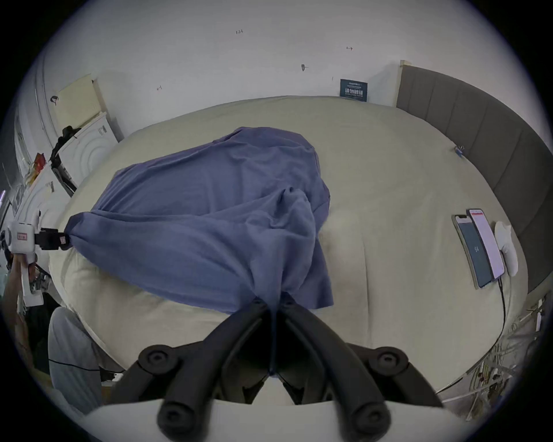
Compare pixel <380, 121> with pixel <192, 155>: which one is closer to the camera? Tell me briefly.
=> Going with pixel <192, 155>.
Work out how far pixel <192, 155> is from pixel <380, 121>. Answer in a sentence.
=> I'd say 58.6 centimeters.
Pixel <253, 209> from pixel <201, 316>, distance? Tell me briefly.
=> roughly 13.9 centimeters
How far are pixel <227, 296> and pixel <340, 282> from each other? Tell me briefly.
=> Looks like 11.7 centimeters.
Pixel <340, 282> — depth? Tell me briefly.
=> Around 15.8 centimeters.
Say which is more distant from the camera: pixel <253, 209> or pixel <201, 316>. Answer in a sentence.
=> Pixel <253, 209> is farther.
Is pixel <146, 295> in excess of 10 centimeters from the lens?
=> Yes
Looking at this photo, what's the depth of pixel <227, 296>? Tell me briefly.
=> Roughly 14.9 centimeters from the viewpoint.
